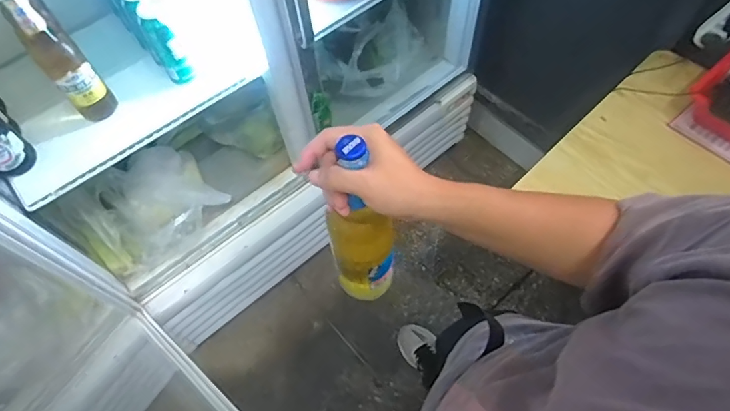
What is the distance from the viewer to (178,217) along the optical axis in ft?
3.531

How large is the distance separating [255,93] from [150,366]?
0.679m

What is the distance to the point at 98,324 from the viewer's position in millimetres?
1031

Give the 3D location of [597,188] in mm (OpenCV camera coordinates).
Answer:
(448, -33, 906)

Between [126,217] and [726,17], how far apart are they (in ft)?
4.333

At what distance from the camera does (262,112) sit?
3.869 ft

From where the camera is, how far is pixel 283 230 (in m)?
1.305

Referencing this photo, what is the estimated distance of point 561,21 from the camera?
1392 millimetres

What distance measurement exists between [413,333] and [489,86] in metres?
0.871

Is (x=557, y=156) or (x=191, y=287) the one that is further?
(x=191, y=287)

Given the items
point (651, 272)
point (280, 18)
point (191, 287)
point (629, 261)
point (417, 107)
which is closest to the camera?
point (651, 272)

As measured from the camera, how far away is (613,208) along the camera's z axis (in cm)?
43.4

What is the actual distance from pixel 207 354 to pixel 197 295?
10.71 inches

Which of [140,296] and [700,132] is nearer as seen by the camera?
[700,132]

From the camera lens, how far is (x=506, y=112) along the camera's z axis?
1.649 metres

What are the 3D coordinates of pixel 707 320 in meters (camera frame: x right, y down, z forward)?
(0.176, 0.059, 0.241)

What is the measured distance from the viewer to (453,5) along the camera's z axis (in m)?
1.292

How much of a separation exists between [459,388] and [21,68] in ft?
3.959

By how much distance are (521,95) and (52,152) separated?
1.387 metres

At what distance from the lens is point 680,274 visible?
10.46 inches

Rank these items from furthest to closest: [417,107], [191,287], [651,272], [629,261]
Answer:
1. [417,107]
2. [191,287]
3. [629,261]
4. [651,272]

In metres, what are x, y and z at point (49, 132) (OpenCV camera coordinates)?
(-0.630, -0.145, 0.950)

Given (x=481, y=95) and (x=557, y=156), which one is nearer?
(x=557, y=156)
